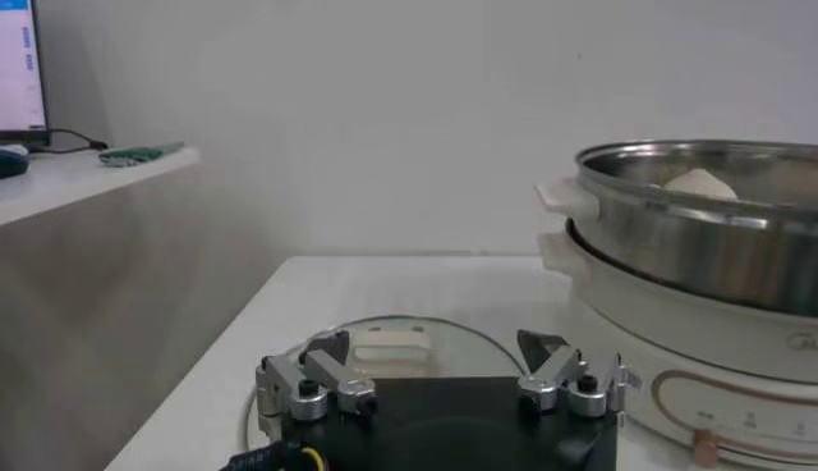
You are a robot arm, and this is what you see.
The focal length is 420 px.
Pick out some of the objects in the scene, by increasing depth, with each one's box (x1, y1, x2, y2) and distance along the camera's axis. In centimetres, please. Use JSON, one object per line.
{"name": "stainless steel steamer pot", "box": [538, 141, 818, 316], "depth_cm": 27.1}
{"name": "white electric cooker", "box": [539, 142, 818, 471], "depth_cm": 29.7}
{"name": "black computer mouse", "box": [0, 150, 29, 179], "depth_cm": 45.0}

